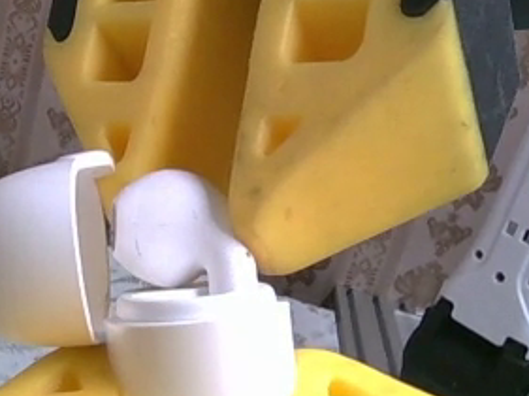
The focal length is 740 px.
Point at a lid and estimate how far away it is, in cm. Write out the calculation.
Position in the image: (31, 232)
Edges: (30, 343), (37, 166)
Size in pixels = √((37 - 30)² + (343 - 166)²) = 177 px
Physical size ≈ 2.0 cm
Depth = focal length × physical size / size in pixels = 740 × 2.0 / 177 = 8.4 cm
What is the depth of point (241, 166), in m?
0.09
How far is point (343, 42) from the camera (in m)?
0.10
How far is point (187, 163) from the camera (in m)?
0.11
